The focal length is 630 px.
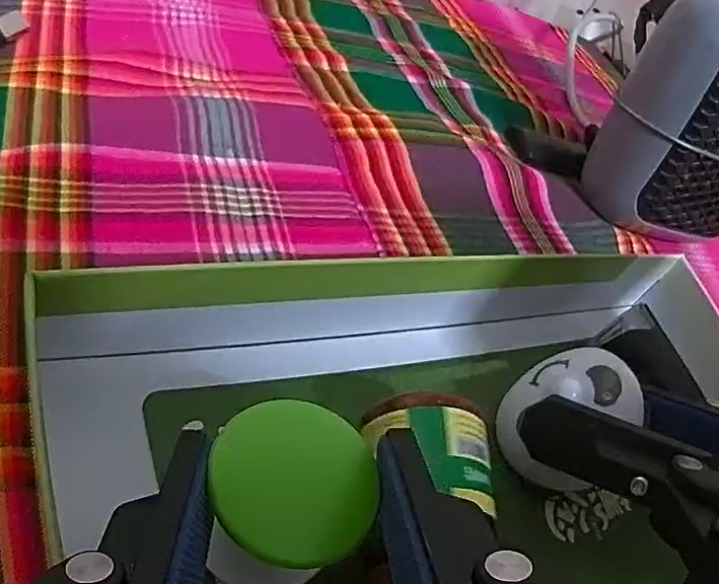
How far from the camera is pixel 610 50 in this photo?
52.4cm

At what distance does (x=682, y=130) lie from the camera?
0.247 metres

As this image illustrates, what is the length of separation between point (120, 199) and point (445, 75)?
0.714 ft

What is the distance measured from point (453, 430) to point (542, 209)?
0.558ft

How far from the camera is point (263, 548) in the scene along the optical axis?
0.104m

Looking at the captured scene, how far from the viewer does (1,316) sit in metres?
0.141

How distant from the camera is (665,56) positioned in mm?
237

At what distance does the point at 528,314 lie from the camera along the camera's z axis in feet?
0.709

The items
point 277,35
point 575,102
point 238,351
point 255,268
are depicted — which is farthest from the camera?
point 575,102

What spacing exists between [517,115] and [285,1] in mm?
144

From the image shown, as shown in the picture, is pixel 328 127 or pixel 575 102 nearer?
pixel 328 127

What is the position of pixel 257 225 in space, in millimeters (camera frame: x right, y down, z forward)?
(-33, -22, 200)

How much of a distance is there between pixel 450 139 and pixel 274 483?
20.2cm

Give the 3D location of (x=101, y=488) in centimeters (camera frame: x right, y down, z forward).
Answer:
(-5.7, 4.5, 12.7)

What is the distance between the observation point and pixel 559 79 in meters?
0.410

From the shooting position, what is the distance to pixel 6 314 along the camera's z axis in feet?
0.467

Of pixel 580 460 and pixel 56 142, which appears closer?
pixel 580 460

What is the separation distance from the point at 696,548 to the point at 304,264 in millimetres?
111

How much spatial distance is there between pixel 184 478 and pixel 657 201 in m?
0.258

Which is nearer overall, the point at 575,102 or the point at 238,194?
the point at 238,194

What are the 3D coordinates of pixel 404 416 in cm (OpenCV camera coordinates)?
(1.1, 2.9, 14.2)

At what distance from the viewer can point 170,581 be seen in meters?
0.073

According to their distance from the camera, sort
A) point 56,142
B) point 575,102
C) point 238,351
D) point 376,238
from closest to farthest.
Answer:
point 238,351, point 56,142, point 376,238, point 575,102
